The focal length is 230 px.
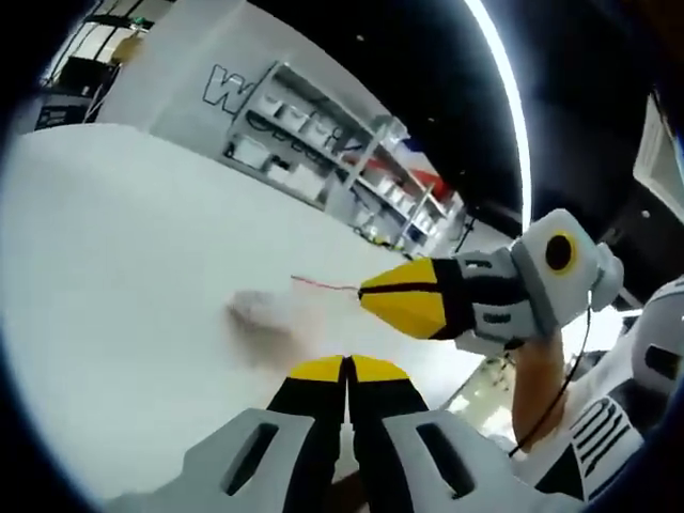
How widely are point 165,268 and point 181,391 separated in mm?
114

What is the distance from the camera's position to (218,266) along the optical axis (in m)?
0.207

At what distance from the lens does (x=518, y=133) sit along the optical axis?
153.4cm

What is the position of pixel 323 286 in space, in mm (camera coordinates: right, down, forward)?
(-33, 45, 326)

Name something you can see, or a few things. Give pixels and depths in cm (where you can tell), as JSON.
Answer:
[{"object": "resealable bag", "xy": [280, 315], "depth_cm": 20.0}, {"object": "white table", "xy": [119, 267]}]

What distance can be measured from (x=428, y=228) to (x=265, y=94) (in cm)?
369.0

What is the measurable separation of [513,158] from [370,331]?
151.48 inches

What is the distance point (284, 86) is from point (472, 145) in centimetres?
304.2

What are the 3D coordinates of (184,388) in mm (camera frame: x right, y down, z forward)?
(-85, 70, 82)

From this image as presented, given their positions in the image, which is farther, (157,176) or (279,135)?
(279,135)

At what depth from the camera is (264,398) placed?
0.360 feet

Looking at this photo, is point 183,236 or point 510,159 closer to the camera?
point 183,236

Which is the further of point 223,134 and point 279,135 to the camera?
point 279,135

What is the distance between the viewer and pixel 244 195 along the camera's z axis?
1.909 feet

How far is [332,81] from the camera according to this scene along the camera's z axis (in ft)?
8.055

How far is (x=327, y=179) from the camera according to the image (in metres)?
3.136

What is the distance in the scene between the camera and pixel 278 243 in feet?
1.275

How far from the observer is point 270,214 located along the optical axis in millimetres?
559
